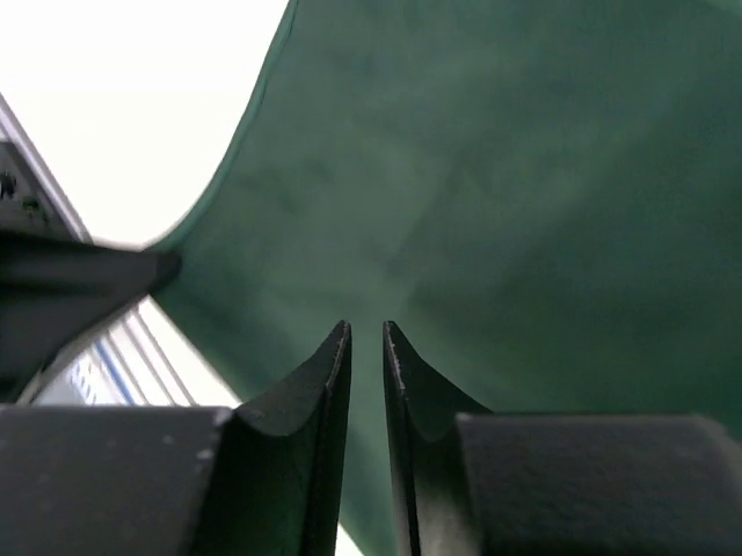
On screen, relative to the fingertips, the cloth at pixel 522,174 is higher.
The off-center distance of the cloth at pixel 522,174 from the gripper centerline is 5 centimetres to the right.
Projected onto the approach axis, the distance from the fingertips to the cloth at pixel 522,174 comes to 4 centimetres.
